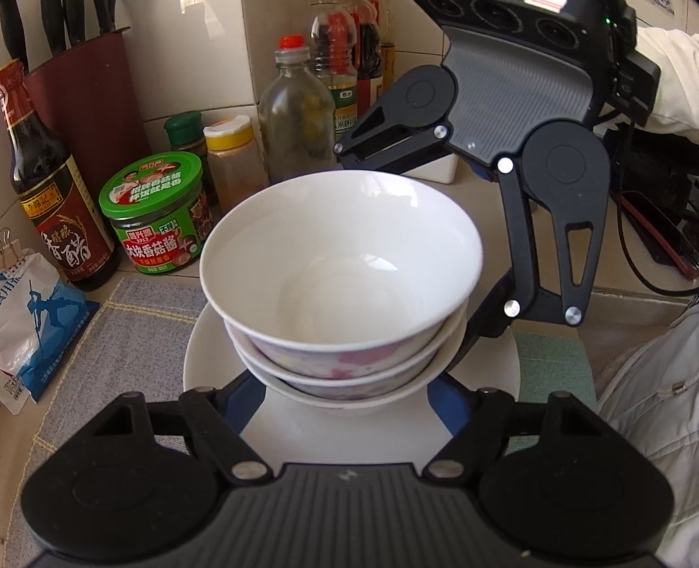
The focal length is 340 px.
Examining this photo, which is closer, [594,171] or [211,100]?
[594,171]

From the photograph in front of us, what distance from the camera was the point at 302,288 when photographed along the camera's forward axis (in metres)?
0.154

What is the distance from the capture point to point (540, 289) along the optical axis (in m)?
0.124

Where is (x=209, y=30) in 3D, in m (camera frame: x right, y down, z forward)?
(-0.137, -0.252, 0.238)

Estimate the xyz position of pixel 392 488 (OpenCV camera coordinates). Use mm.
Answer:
(8, 37, 52)

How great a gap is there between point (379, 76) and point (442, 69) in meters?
0.331

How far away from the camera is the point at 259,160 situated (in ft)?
1.005

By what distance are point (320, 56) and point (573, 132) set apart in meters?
0.315

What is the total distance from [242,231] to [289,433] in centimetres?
11.8

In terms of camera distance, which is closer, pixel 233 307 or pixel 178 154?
pixel 233 307

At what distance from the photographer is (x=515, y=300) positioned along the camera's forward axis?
12.9cm

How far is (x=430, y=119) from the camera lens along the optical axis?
0.507 ft

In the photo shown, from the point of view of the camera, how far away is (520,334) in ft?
0.736

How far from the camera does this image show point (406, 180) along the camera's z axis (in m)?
0.148

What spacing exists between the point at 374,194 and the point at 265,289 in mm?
67

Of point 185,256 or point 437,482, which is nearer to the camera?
point 437,482

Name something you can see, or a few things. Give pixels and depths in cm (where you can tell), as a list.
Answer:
- clear bottle [298,117]
- green-lidded jar [154,216]: 23.7 cm
- white plate [343,436]: 17.5 cm
- vinegar bottle [51,193]

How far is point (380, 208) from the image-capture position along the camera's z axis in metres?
0.156
